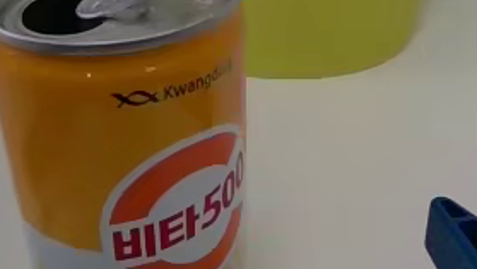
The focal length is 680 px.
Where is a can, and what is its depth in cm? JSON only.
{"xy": [120, 107], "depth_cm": 11.4}
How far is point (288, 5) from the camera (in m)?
0.34
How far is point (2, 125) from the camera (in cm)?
12.8
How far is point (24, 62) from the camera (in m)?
0.11
